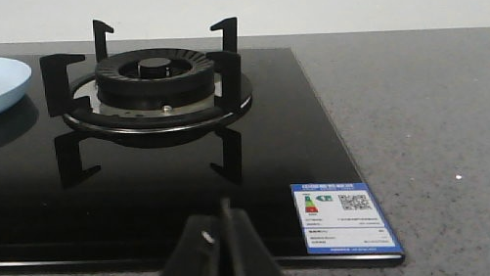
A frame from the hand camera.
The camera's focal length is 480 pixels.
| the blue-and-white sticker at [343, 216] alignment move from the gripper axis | 6.9 cm to the right, 7.1 cm down |
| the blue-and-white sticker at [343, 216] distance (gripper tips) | 16.3 cm |
